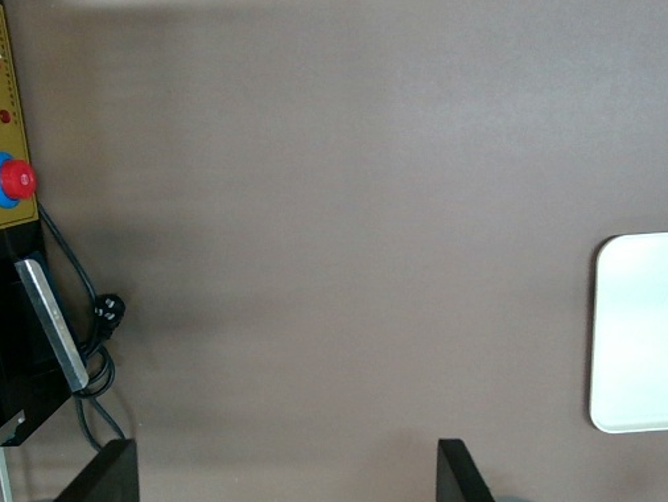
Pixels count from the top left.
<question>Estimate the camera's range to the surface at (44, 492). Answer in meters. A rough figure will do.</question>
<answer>approximately 0.67 m</answer>
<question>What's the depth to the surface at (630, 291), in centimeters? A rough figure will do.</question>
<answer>approximately 61 cm</answer>
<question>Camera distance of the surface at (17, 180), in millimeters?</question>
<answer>approximately 502 mm</answer>
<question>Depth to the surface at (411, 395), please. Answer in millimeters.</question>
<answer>approximately 639 mm</answer>
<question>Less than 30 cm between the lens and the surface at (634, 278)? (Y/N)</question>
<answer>N</answer>
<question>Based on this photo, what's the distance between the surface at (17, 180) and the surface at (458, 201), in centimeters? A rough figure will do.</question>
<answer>approximately 46 cm</answer>
